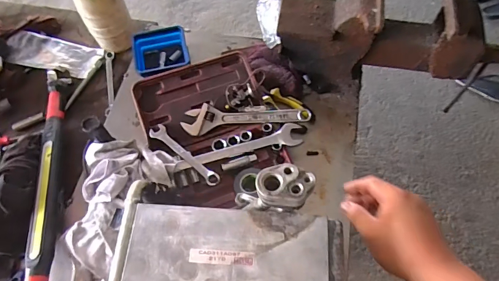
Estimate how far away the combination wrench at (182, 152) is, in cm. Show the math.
Edge pixels: (150, 128), (218, 184)
Actual size across the line of sight ≈ 15.7 cm
Size in pixels = sqrt((218 - 150)^2 + (184 - 128)^2) = 88 px
Focal length ≈ 360 px
Distance from the camera = focal length * actual size / size in pixels = 360 * 15.7 / 88 = 64.2 cm
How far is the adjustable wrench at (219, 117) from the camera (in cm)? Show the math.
Edge pixels: (181, 126), (307, 109)
Actual size across the line of sight ≈ 24.4 cm
Size in pixels = sqrt((307 - 181)^2 + (126 - 109)^2) = 127 px
Distance from the camera = focal length * actual size / size in pixels = 360 * 24.4 / 127 = 69.2 cm
